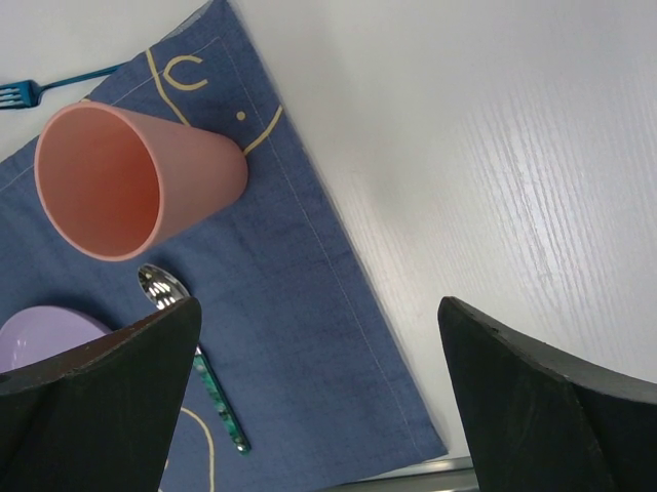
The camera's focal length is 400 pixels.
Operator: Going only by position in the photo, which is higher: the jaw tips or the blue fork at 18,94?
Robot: The blue fork at 18,94 is higher in the photo.
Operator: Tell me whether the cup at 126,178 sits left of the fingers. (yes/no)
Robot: yes
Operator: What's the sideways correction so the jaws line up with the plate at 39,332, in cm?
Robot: 30 cm left to line up with the plate at 39,332.
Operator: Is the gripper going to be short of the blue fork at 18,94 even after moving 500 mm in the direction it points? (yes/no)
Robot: no
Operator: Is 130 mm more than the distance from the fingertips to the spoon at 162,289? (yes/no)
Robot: no
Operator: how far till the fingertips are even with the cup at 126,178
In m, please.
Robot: Approx. 0.14 m.
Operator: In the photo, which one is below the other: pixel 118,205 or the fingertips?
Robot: The fingertips appear below pixel 118,205 in the photo.
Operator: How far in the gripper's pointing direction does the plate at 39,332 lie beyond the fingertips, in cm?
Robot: Around 12 cm to go.
